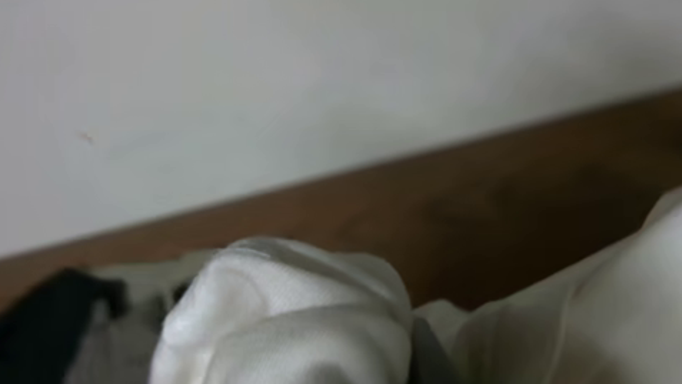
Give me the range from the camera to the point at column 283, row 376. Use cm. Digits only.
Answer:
7.4
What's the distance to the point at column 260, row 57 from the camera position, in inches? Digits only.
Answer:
20.0
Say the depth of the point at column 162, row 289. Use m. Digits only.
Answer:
0.601
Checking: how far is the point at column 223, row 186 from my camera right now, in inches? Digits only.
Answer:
26.1
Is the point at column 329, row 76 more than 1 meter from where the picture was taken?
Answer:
no
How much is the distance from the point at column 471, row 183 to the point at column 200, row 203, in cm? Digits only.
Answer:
38.0
